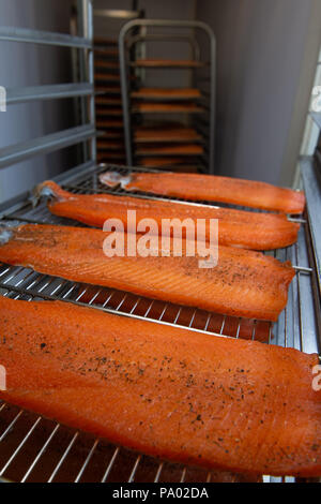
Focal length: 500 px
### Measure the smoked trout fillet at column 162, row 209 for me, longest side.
It's about 53.0 centimeters long.

